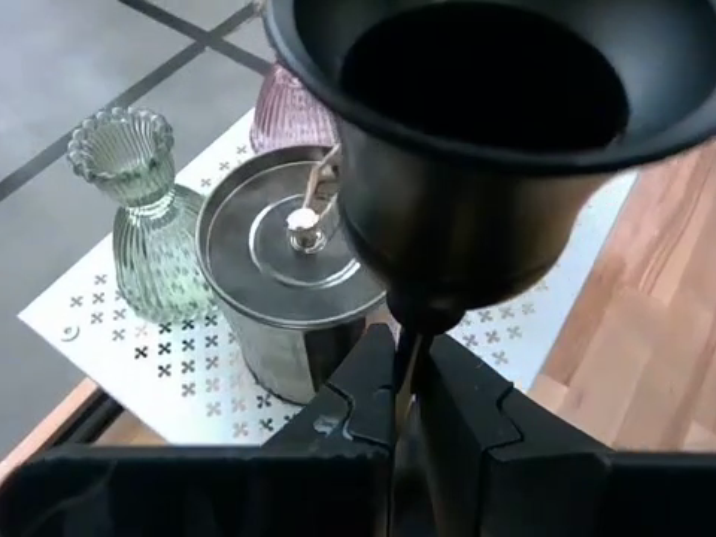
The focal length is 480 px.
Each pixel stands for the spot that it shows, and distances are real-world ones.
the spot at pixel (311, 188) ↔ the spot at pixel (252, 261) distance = 3.5 centimetres
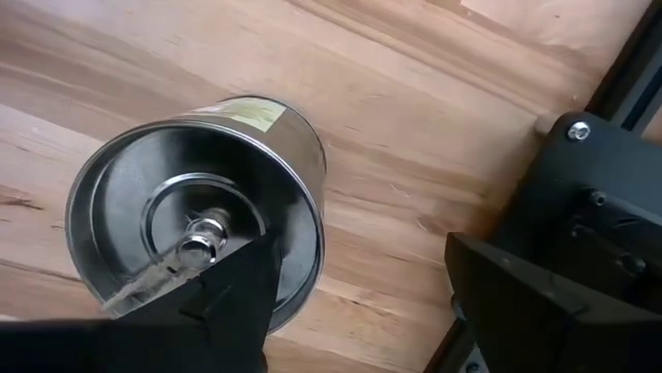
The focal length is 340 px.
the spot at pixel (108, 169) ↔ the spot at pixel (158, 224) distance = 2.1 centimetres
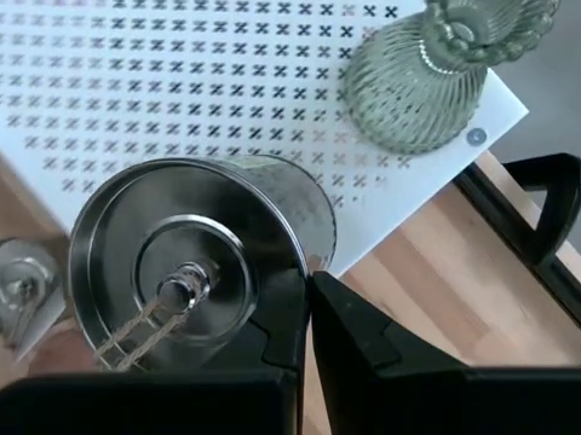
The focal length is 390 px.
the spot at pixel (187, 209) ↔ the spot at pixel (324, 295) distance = 5.1 centimetres
